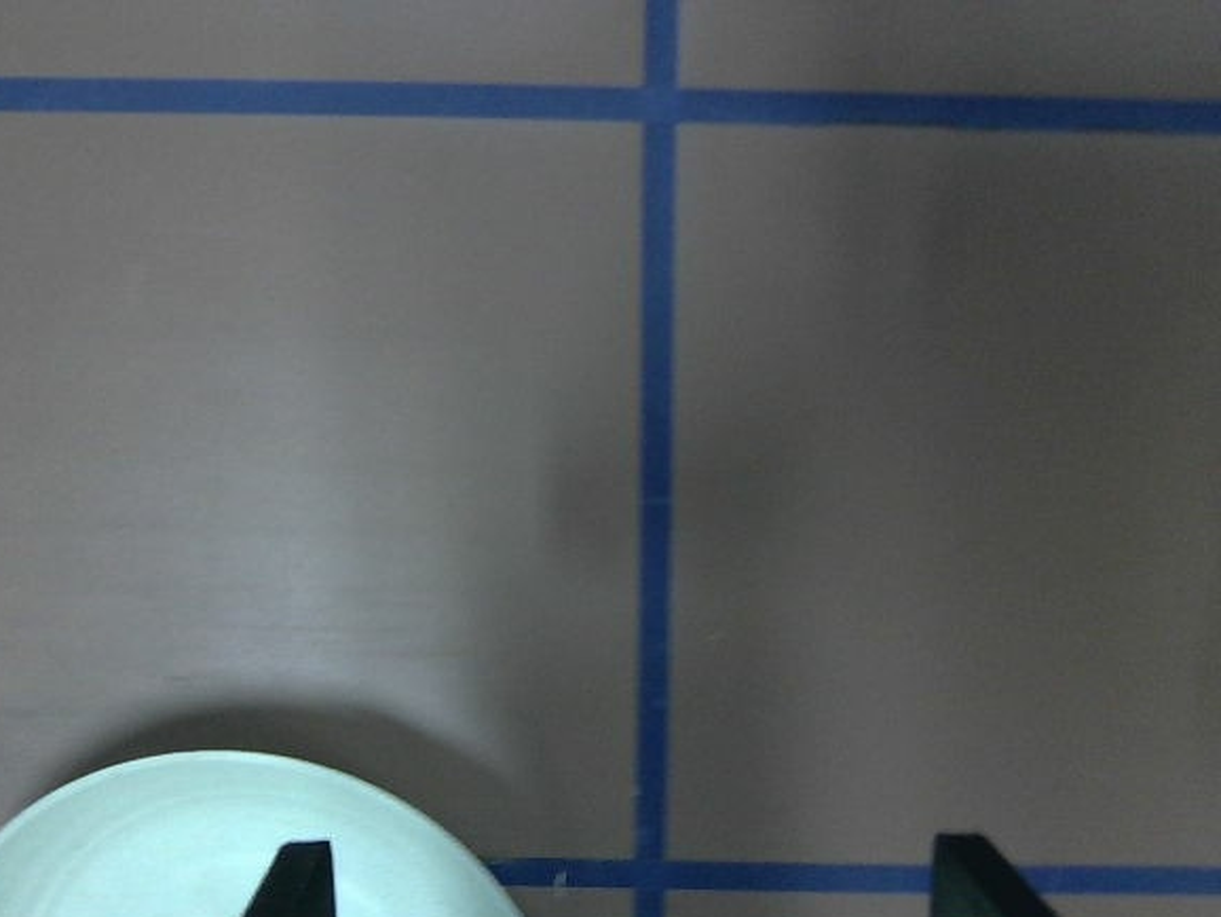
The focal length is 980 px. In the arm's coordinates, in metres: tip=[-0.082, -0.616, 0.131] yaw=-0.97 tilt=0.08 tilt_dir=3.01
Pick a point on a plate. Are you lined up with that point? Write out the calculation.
Plate: pixel (119, 882)
Going straight down, the gripper lands at: (615, 631)
Offset right in the picture: about -0.151 m
Offset up in the picture: about -0.077 m
Picture right, in the arm's axes = (cos(yaw), sin(yaw)) = (cos(-0.97), sin(-0.97)) = (0.565, -0.825)
Picture up, in the arm's axes = (-sin(yaw), cos(yaw)) = (0.825, 0.565)
Move = offset right * picture right + offset up * picture up = -0.151 * (0.565, -0.825) + (-0.077) * (0.825, 0.565) = (-0.149, 0.081) m
Goal = tip + move = (-0.082, -0.616) + (-0.149, 0.081) = (-0.231, -0.535) m
Length of the move = sqrt((-0.149)^2 + 0.081^2) = 0.170 m
Lined up (within 0.02 m)? 0.170 >= 0.02, so no
